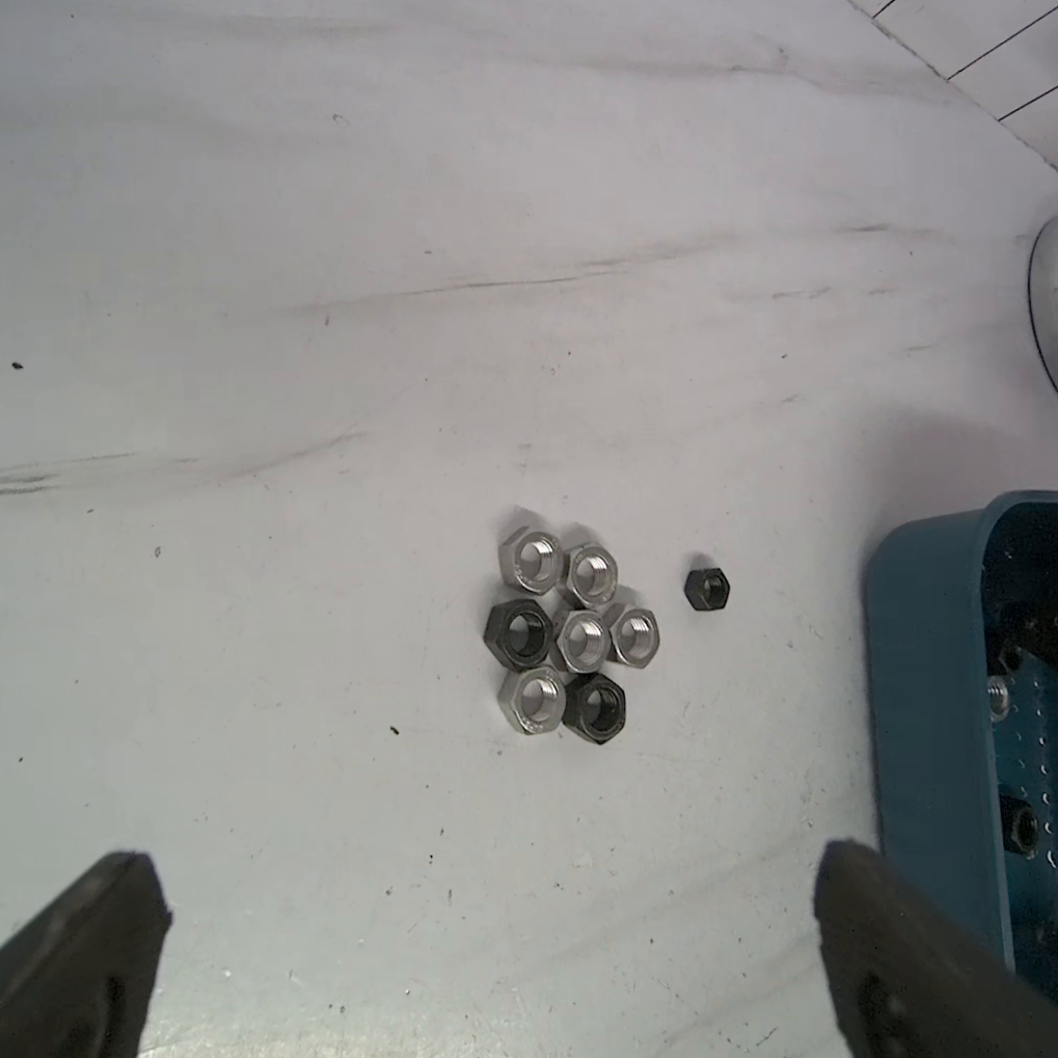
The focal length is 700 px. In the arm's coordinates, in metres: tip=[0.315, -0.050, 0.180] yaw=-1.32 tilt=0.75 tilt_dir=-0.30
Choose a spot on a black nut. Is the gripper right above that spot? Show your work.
Black nut: pixel (519, 625)
Spot straight below the gripper: (251, 706)
Offset right in the image ~ 0.104 m
Offset up in the image ~ 0.023 m
Image right, in the arm's axes = (cos(yaw), sin(yaw)) = (cos(-1.32), sin(-1.32)) = (0.248, -0.969)
Image up, in the arm's axes = (-sin(yaw), cos(yaw)) = (0.969, 0.248)
Move = offset right * image right + offset up * image up = 0.104 * (0.248, -0.969) + 0.023 * (0.969, 0.248) = (0.048, -0.095) m
Goal = tip + move = (0.315, -0.050) + (0.048, -0.095) = (0.363, -0.145) m
Distance to move = sqrt(0.048**2 + (-0.095)**2) = 0.106 m
Lined up (within 0.02 m)? 0.106 >= 0.02, so no
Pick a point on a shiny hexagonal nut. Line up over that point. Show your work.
Shiny hexagonal nut: pixel (533, 690)
Spot straight below the gripper: (251, 706)
Offset right in the image ~ 0.109 m
Offset up in the image ~ -0.001 m
Image right, in the arm's axes = (cos(yaw), sin(yaw)) = (cos(-1.32), sin(-1.32)) = (0.248, -0.969)
Image up, in the arm's axes = (-sin(yaw), cos(yaw)) = (0.969, 0.248)
Move = offset right * image right + offset up * image up = 0.109 * (0.248, -0.969) + (-0.001) * (0.969, 0.248) = (0.026, -0.106) m
Goal = tip + move = (0.315, -0.050) + (0.026, -0.106) = (0.341, -0.156) m
Distance to move = sqrt(0.026**2 + (-0.106)**2) = 0.109 m
Lined up to begin with (within 0.02 m)? 0.109 >= 0.02, so no
